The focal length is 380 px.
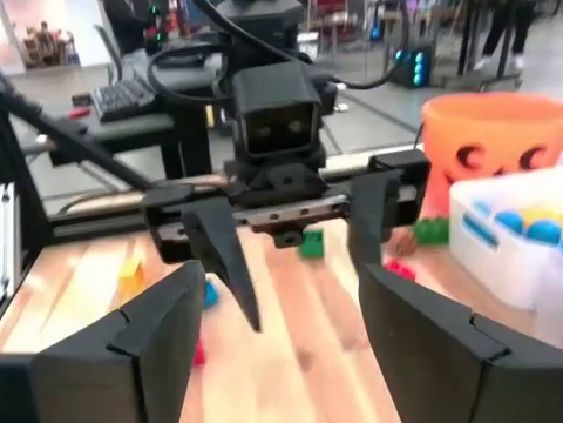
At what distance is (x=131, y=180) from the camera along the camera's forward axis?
0.529 meters

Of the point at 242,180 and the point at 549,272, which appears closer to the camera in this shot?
the point at 242,180

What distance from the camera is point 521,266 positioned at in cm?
37.1

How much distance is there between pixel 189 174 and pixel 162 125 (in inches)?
5.92

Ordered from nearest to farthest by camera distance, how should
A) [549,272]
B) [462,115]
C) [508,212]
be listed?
[549,272] → [508,212] → [462,115]

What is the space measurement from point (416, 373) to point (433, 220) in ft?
1.516

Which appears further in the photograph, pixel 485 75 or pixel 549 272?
pixel 485 75

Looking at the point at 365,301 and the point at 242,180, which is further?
the point at 242,180

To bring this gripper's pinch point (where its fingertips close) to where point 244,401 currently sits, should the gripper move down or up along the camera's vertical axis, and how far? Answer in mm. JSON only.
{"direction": "down", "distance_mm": 139}

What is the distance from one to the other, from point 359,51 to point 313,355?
222.96 inches

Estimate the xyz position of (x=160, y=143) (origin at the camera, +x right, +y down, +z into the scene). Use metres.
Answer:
(-0.298, -0.165, 0.908)

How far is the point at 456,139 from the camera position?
1.621 ft

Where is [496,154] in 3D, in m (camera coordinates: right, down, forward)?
(0.255, -0.068, 0.480)

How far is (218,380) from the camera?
13.18 inches

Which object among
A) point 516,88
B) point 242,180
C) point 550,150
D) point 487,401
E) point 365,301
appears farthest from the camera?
point 516,88

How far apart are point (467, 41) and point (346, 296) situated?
4.850 meters

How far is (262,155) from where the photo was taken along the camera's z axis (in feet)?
0.804

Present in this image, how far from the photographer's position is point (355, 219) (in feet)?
0.747

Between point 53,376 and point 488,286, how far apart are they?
18.02 inches

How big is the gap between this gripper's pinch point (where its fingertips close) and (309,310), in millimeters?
311

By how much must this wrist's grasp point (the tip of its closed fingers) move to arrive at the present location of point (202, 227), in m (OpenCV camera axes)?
(-0.047, -0.010, 0.109)

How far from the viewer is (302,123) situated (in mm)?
231

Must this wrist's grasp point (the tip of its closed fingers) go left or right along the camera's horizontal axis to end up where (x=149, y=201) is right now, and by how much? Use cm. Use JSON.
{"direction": "left", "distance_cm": 8.1}

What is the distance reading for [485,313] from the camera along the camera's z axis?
1.294ft

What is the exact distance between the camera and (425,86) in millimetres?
4543

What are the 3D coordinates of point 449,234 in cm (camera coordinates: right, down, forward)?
(20.0, 2.8, 47.8)

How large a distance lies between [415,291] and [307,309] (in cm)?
33.3
